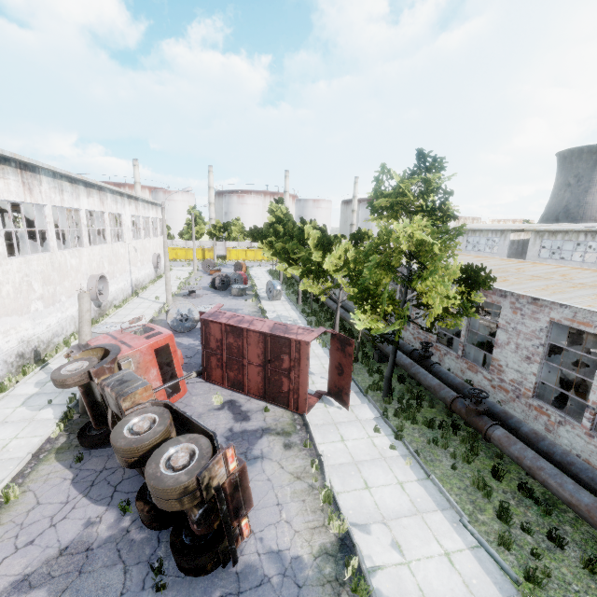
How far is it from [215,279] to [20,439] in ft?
78.0

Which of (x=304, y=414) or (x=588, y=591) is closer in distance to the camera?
(x=588, y=591)

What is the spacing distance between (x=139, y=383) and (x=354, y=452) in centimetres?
701

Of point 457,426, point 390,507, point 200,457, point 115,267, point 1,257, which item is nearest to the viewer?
point 200,457

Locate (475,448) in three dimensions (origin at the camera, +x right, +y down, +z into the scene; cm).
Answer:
(589, 499, 995)

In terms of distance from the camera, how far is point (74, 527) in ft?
23.6

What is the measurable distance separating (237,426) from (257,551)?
14.9ft

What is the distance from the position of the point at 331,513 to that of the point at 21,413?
39.3ft

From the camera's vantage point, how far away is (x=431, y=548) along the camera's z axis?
6996mm

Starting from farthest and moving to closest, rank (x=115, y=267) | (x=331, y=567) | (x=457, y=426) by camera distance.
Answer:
(x=115, y=267)
(x=457, y=426)
(x=331, y=567)

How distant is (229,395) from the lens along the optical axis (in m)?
13.1

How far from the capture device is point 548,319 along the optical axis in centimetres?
1087

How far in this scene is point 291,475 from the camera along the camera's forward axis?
8.95 m

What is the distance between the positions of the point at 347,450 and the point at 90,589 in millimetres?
7148

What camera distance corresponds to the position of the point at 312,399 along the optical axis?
12719 millimetres

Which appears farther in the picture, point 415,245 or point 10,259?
point 10,259

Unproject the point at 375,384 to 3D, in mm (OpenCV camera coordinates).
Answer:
(3632, 4072, 14086)

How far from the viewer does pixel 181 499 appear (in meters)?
5.47

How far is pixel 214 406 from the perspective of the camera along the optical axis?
1223 cm

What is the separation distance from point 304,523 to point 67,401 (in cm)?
1047

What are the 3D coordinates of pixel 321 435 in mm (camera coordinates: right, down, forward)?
(822, 4918, 10742)

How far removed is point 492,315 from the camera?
2552cm

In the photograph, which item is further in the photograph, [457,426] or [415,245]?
[457,426]
